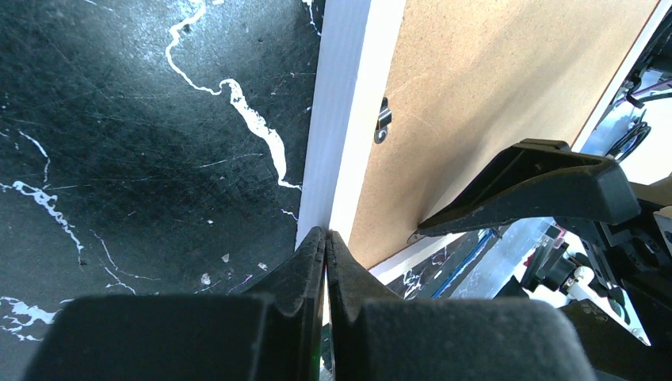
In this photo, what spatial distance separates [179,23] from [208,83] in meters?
0.017

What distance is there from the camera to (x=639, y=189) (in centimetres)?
15.4

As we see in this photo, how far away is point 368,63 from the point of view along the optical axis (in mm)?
106

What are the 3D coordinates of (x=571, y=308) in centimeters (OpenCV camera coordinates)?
(15.6, 7.4, 21.8)

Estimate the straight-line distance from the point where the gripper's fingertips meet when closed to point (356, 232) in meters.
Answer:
0.036

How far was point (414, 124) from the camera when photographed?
6.53 inches

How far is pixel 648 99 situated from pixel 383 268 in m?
0.584

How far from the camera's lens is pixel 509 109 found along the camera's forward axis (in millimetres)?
234

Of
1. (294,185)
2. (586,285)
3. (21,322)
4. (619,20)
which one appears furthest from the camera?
(586,285)

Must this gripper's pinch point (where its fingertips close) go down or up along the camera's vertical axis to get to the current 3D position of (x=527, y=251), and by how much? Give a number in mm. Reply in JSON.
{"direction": "down", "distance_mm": 116}

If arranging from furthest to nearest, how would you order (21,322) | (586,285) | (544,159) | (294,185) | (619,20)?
(586,285), (619,20), (544,159), (294,185), (21,322)

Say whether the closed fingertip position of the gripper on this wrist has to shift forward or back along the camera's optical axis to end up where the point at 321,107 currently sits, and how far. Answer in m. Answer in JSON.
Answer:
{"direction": "back", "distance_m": 0.024}

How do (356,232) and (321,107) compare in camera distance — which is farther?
(356,232)

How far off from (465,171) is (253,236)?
0.531 feet

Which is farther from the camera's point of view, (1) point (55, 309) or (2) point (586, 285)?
(2) point (586, 285)

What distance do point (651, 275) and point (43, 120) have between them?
24.4cm

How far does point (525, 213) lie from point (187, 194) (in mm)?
151

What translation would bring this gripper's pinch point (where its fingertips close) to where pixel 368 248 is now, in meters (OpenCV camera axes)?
(0.025, 0.014, 0.052)

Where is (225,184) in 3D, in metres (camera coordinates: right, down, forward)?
(-0.037, -0.003, 0.122)

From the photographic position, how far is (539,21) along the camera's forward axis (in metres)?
0.196

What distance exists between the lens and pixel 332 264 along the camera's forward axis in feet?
0.333

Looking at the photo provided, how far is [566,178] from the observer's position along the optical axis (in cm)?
13.5

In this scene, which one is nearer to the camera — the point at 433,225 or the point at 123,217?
the point at 123,217

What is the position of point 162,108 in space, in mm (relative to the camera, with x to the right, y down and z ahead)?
(-46, -24, 94)

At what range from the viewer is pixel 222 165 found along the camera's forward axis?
117mm

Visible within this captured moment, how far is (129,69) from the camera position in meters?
0.084
